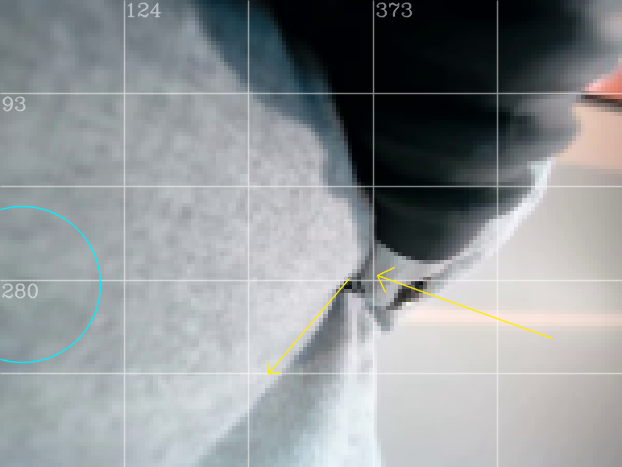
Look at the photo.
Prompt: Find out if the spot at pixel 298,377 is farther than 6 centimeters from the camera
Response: yes

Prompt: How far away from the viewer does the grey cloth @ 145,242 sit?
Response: I'd estimate 5.0 centimeters.

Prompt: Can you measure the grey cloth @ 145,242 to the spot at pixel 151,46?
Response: Somewhere around 2.9 centimeters.

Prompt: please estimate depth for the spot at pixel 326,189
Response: I'd estimate 6.3 centimeters.

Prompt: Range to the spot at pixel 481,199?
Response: I'd estimate 6.2 centimeters.

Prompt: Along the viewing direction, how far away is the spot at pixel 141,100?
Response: About 4.6 centimeters from the camera.

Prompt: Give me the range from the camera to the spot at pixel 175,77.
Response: 4.7 centimeters, roughly.

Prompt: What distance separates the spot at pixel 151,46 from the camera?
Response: That's 3.9 centimeters.

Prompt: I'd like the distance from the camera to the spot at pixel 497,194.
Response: Close to 6.3 centimeters.

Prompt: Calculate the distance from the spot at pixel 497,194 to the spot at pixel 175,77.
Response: That's roughly 6.5 centimeters.

